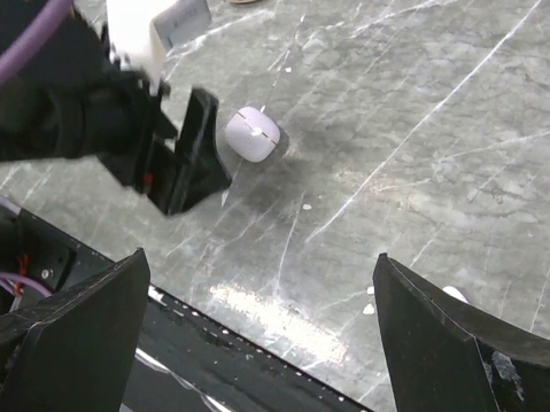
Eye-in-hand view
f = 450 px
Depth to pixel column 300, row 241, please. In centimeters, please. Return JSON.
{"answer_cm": 41}
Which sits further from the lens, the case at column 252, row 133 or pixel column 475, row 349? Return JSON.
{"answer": "case at column 252, row 133"}
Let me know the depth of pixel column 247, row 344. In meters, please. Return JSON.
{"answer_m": 0.41}
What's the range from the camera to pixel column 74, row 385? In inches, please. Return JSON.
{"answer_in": 4}
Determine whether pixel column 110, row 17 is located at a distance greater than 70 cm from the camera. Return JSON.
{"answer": false}
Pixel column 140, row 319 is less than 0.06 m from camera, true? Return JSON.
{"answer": false}
